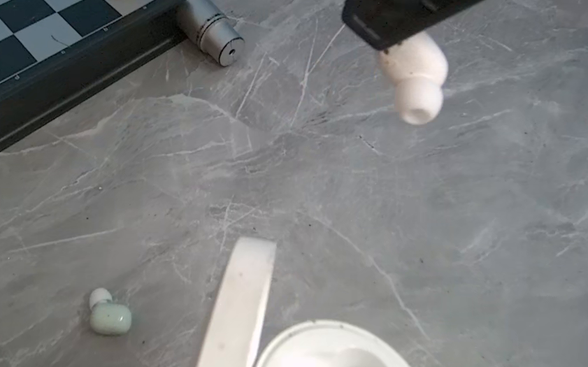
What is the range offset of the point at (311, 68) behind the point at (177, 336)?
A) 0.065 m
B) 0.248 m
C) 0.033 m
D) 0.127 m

D

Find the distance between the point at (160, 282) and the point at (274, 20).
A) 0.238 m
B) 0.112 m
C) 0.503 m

A

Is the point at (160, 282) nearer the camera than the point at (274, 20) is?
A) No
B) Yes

B

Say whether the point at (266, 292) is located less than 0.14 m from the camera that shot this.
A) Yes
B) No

A

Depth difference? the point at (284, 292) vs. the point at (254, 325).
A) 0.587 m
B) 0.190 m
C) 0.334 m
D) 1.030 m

B

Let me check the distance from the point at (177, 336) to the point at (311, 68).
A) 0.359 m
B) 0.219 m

B

